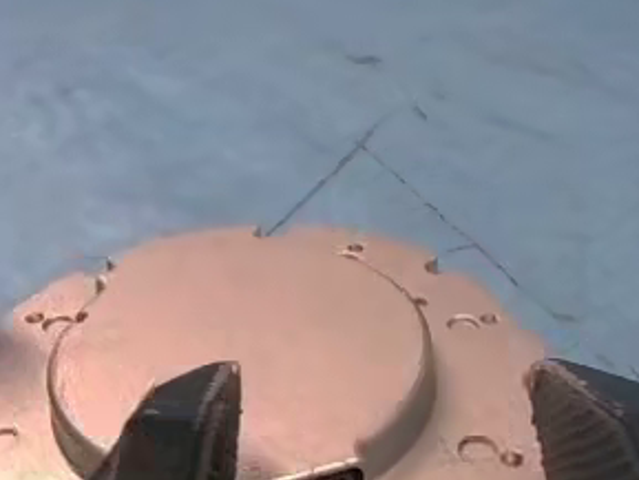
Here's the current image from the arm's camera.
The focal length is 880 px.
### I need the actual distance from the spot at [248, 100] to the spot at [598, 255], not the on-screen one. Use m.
About 0.130 m.

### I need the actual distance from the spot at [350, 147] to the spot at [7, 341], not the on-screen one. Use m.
About 0.142 m.

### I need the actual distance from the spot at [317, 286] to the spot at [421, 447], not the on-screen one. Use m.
About 0.033 m.

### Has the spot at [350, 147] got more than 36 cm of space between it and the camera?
No.

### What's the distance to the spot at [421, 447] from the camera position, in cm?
About 12.5 cm.

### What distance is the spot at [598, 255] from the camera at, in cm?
About 21.7 cm.

